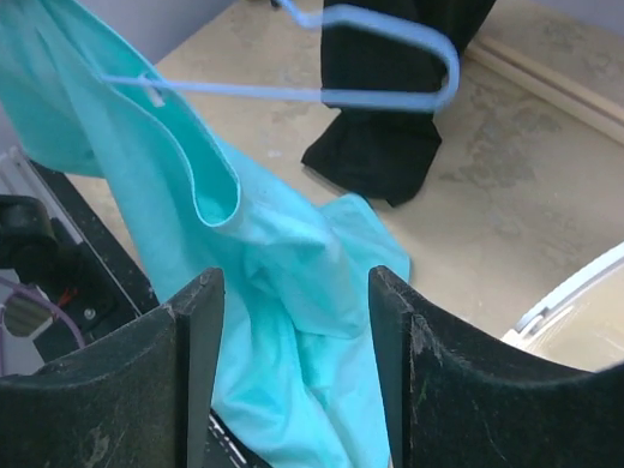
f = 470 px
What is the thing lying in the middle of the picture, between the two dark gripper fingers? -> It is a piece of turquoise fabric.
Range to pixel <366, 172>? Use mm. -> 619mm.
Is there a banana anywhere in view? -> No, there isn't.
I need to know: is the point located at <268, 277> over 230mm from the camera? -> Yes.
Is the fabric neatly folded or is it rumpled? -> It is rumpled, with loose creases and folds.
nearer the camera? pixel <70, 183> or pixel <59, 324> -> Pixel <59, 324>.
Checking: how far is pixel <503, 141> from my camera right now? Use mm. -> 619mm.
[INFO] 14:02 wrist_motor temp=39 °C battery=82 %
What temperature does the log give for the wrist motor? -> The log gives the wrist motor temperature as 39 °C.
